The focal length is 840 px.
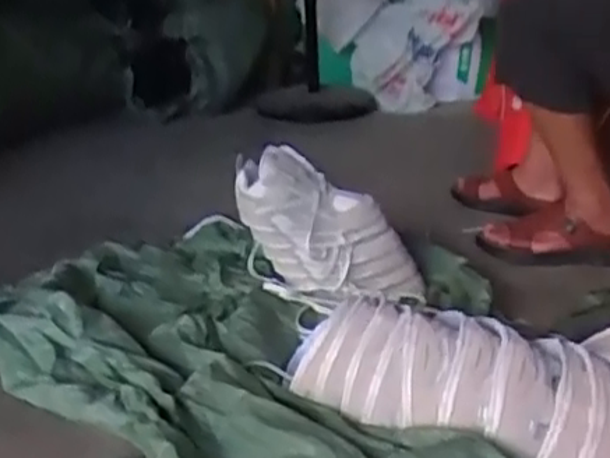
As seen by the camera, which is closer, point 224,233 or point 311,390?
point 311,390

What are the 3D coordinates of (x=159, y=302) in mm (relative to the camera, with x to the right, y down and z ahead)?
(-217, 110, 1268)

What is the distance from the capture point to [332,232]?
1323mm

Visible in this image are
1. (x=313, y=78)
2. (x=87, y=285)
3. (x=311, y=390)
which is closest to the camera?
(x=311, y=390)

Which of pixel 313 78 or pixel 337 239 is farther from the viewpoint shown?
pixel 313 78

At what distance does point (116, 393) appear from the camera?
1.007 meters

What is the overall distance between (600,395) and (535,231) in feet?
2.403

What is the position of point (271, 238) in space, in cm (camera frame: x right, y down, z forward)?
(-5.2, 1.4, 131.2)

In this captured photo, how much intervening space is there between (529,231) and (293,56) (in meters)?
1.259

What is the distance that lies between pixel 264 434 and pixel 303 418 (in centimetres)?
4.4

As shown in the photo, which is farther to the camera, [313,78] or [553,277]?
[313,78]

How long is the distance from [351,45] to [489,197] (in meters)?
0.947

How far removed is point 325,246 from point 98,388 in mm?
435

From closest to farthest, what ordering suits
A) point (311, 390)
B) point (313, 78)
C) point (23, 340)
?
point (311, 390) < point (23, 340) < point (313, 78)

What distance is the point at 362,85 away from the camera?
2.866 m

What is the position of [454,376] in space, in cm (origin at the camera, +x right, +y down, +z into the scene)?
(15.0, 14.8, 84.7)

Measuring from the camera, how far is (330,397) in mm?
942

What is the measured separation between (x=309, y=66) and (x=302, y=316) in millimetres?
1560

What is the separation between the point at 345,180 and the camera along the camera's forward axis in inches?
114.44

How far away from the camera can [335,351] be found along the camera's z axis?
942 millimetres

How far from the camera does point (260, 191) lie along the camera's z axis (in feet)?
4.224

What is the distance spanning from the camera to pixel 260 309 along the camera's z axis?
1244mm

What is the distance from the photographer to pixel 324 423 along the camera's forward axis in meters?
0.859
